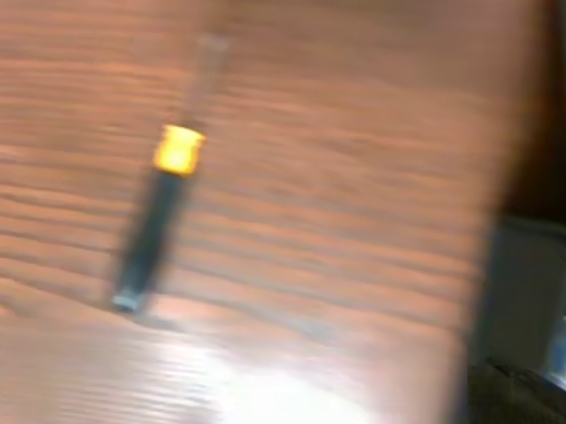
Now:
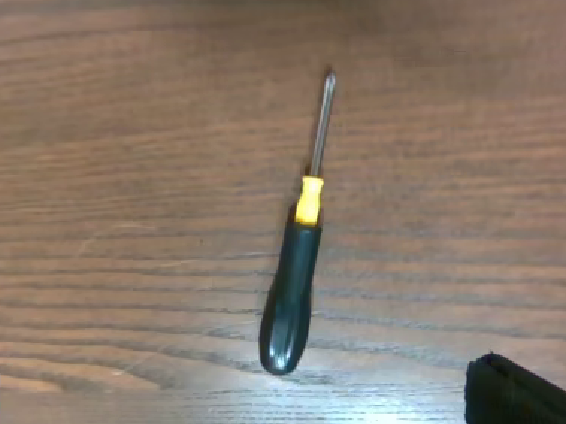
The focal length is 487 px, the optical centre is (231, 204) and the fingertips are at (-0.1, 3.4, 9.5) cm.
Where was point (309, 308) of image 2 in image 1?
[163, 254]
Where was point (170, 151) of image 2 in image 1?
[54, 82]
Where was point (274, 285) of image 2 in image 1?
[136, 229]
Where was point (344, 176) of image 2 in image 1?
[214, 133]
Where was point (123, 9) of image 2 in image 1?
out of view
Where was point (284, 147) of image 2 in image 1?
[163, 96]
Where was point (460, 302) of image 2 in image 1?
[303, 268]
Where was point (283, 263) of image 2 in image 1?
[149, 208]
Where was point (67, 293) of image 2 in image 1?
out of view
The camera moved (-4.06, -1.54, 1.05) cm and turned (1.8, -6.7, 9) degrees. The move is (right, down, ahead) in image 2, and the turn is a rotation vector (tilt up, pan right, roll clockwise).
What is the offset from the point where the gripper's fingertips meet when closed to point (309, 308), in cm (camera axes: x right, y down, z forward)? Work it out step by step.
Same point in image 1: (163, 254)
Lens distortion: small
Corrected for the turn = (163, 254) rotated by (-1.8, 6.7, -9) degrees = (230, 275)
Shift in x = 230 - 309 = -79 px
Pixels from centre = 230 - 231 = -1 px
Depth = (focal length * move right - pixels from centre * move ahead) / shift = (487 * (-4.06) - (-1) * 1.05) / (-79) = (-1977.22 - (-1.05)) / (-79) = -1976.17 / (-79) = 25.0 cm
Right of the camera = (x - centre x) * depth / focal length = (309 - 231) * 25.0 / 487 = 4.0 cm
Down from the camera = (y - centre y) * depth / focal length = (308 - 204) * 25.0 / 487 = 5.3 cm
From the fingertips = (right, down, depth) - fingertips = (4.0, 5.3, 25.0) - (-0.1, 3.4, 9.5) = (4.1, 1.9, 15.5) cm
Between the fingers? no
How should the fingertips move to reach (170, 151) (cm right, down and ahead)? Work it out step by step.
Same point in image 1: (54, 82)
Lens distortion: small
Corrected for the turn = (54, 82) rotated by (-1.8, 6.7, -9) degrees = (102, 126)
Shift in x = 102 - 170 = -68 px
Pixels from centre = 102 - 231 = -129 px
Depth = (focal length * move right - pixels from centre * move ahead) / shift = (487 * (-4.06) - (-129) * 1.05) / (-68) = (-1977.22 - (-135.45)) / (-68) = -1841.77 / (-68) = 27.1 cm
Right of the camera = (x - centre x) * depth / focal length = (170 - 231) * 27.1 / 487 = -3.4 cm
Down from the camera = (y - centre y) * depth / focal length = (151 - 204) * 27.1 / 487 = -2.9 cm
From the fingertips = (right, down, depth) - fingertips = (-3.4, -2.9, 27.1) - (-0.1, 3.4, 9.5) = (-3.3, -6.3, 17.6) cm
Between the fingers? no
